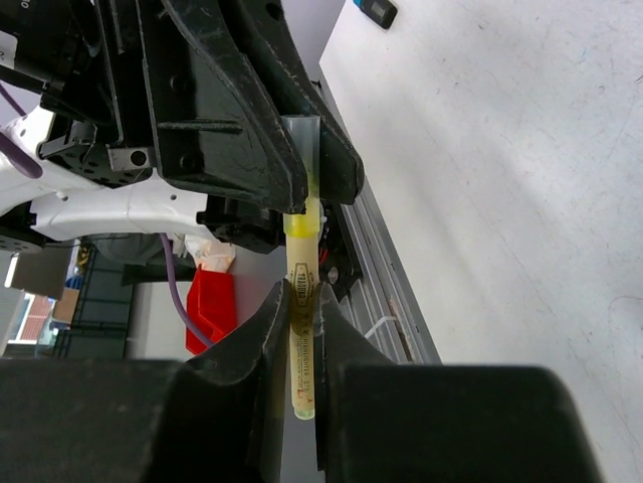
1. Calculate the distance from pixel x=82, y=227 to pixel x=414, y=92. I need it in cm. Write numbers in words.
thirty-eight centimetres
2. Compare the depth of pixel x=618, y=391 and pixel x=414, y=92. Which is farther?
pixel x=414, y=92
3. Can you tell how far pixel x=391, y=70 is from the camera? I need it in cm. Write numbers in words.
forty-two centimetres
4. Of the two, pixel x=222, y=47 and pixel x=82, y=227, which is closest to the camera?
pixel x=222, y=47
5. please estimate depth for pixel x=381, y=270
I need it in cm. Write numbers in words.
thirty-eight centimetres
